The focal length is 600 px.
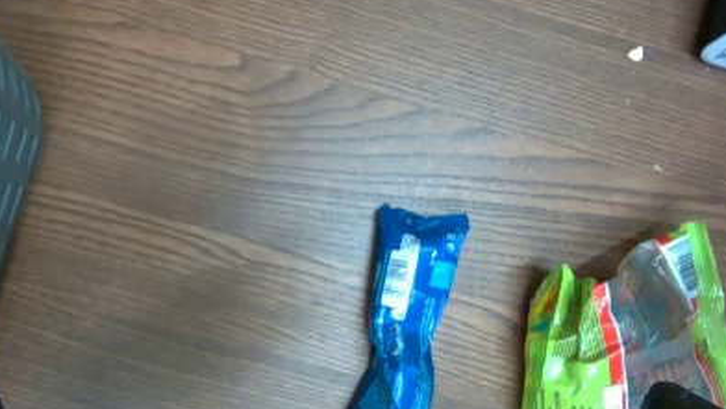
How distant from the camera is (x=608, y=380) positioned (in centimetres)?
39.2

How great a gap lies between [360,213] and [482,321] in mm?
114

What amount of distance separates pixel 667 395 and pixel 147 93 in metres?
0.38

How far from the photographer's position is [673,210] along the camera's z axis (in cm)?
45.7

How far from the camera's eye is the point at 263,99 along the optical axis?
0.41 metres

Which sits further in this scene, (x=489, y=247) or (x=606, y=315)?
(x=489, y=247)

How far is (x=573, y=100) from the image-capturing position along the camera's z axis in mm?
448

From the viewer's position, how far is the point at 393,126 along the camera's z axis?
0.42 metres

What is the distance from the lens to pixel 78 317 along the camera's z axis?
15.13 inches

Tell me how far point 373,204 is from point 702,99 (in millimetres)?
260

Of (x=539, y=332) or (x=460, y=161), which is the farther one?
(x=460, y=161)

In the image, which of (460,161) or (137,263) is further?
(460,161)

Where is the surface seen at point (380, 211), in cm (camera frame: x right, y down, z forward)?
(1.1, 0.5, 41.6)

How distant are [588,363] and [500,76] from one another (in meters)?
0.20

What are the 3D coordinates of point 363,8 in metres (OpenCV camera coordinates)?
(0.000, -0.139, 0.426)

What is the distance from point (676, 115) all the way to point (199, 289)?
367 mm

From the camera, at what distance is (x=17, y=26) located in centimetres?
38.6

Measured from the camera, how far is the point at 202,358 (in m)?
0.40

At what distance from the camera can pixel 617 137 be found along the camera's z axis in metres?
0.45

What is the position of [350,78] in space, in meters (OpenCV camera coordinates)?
(-0.009, -0.088, 0.422)

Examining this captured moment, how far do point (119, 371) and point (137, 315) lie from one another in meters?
0.04
